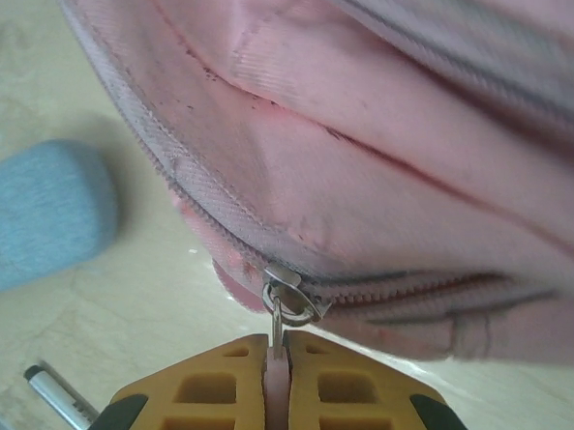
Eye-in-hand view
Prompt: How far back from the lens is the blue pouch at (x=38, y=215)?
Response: 171 mm

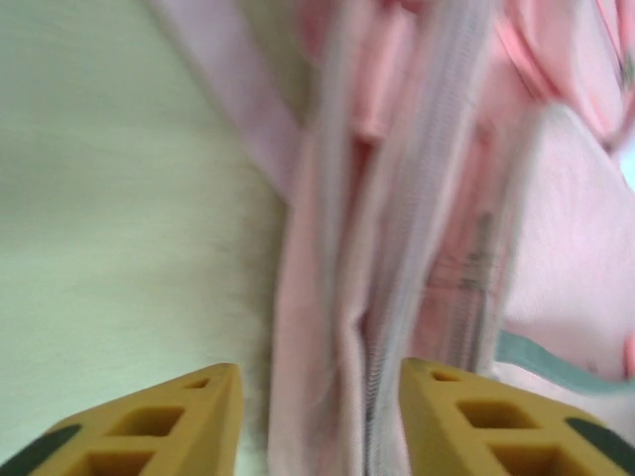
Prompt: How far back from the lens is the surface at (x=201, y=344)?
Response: 153 mm

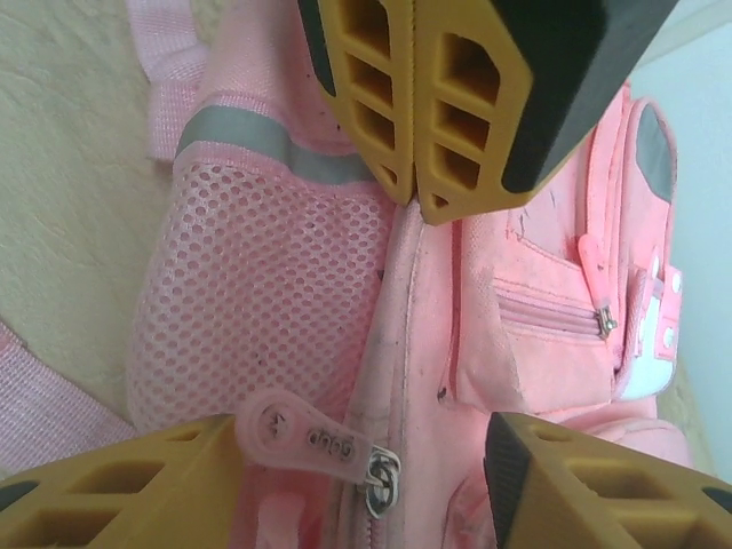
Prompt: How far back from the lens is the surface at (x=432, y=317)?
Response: 117 mm

